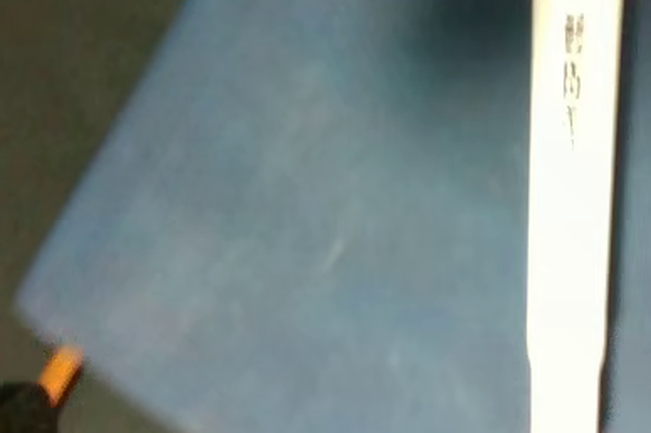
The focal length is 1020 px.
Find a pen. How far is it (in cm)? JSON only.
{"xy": [576, 177], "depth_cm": 17.8}
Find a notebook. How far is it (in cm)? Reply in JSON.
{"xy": [301, 227], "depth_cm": 20.5}
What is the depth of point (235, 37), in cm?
20.0
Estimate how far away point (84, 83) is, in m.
0.217
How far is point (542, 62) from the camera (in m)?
0.176
